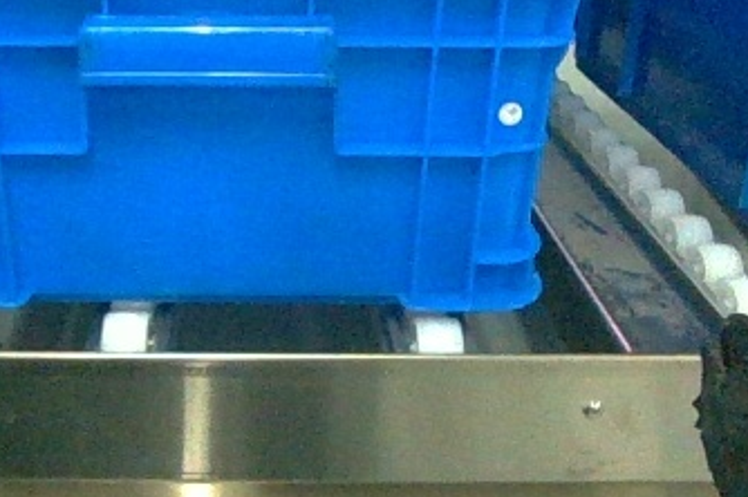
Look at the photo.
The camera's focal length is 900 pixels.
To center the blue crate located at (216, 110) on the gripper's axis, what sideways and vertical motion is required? Left: 2.5 cm; down: 10.2 cm
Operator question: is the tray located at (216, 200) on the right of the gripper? No
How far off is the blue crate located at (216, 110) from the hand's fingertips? 29.0 cm
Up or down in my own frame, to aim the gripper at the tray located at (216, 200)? Down
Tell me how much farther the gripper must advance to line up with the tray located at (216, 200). 26.8 cm
